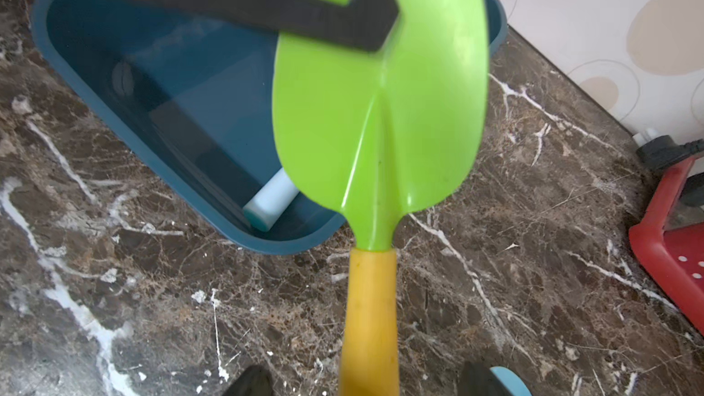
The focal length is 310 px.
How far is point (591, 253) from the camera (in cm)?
34.8
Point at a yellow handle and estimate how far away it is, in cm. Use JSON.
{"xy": [369, 395], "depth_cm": 9.0}
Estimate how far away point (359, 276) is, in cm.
10.4
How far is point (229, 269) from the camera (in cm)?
24.6
